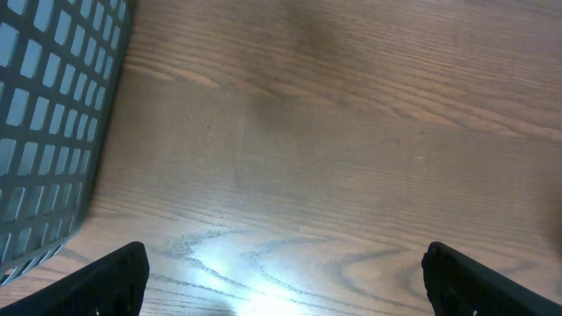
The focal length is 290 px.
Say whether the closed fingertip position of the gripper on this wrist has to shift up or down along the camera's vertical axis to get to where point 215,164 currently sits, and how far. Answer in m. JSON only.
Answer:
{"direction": "up", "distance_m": 0.026}

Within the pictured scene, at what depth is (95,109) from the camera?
313 mm

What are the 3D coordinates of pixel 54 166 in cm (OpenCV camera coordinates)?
(-20.9, 0.7, 25.8)

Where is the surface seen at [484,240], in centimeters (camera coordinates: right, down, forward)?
(28.5, 11.6, 40.1)

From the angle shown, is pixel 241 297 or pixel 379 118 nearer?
pixel 241 297

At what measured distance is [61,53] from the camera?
23.5cm

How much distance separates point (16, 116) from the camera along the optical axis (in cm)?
20.1

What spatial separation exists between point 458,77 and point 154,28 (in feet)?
1.43

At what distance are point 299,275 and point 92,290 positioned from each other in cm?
33.8

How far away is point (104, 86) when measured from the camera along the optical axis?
321mm

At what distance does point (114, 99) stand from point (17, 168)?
0.18 meters

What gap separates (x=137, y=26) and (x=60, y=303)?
410 mm

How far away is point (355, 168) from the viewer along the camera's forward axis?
393 mm

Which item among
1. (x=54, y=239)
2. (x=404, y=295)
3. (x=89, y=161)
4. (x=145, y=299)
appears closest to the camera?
(x=54, y=239)

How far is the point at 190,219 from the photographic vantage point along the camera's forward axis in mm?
370

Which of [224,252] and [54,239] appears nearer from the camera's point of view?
[54,239]

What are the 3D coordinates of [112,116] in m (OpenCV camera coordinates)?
(-0.223, -0.055, 0.369)

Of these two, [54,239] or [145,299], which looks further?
[145,299]

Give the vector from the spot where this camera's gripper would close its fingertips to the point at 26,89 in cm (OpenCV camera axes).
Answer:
(-18.6, -8.3, 11.0)

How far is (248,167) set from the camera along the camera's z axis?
381 mm

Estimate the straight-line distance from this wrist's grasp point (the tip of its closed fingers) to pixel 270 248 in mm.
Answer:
295

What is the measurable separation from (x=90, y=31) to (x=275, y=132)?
0.743ft

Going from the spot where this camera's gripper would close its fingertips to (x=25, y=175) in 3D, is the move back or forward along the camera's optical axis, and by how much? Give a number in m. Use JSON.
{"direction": "forward", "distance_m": 0.126}

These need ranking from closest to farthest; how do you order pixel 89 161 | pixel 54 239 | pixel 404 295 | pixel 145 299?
pixel 54 239 → pixel 89 161 → pixel 145 299 → pixel 404 295

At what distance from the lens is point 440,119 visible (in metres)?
0.41

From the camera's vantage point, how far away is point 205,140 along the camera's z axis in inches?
14.89

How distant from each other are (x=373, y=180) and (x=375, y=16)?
0.24 metres
